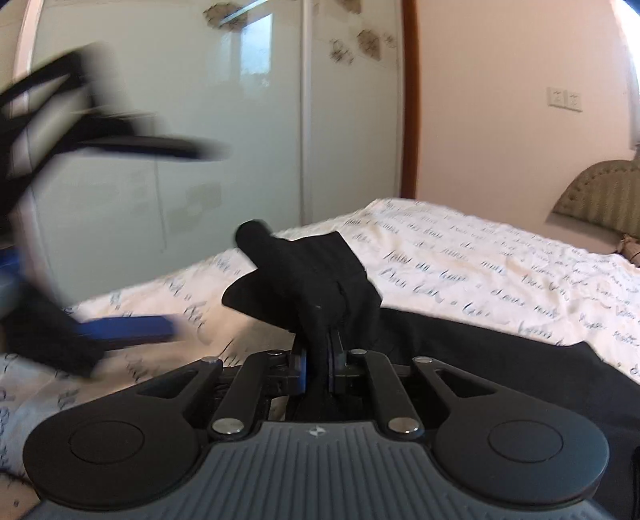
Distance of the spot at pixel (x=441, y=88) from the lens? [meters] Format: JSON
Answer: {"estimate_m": 1.169}
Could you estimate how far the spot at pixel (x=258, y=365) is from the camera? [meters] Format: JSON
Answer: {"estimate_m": 0.089}
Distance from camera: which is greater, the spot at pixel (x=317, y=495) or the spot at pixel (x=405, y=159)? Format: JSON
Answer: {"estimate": "spot at pixel (x=405, y=159)"}
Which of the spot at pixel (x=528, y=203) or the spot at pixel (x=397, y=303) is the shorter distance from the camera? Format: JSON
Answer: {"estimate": "spot at pixel (x=397, y=303)"}
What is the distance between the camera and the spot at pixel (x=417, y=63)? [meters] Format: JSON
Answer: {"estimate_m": 1.178}
